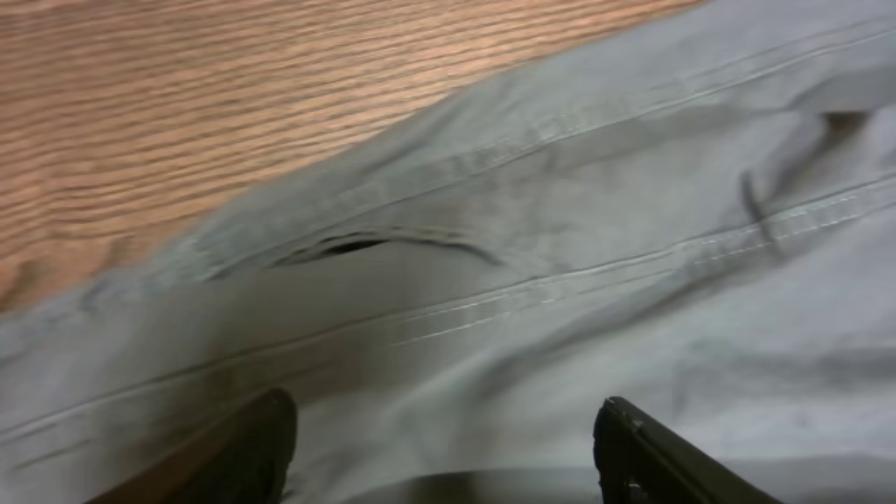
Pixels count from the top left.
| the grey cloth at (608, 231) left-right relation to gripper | Right. |
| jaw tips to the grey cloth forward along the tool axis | 10.2 cm. |
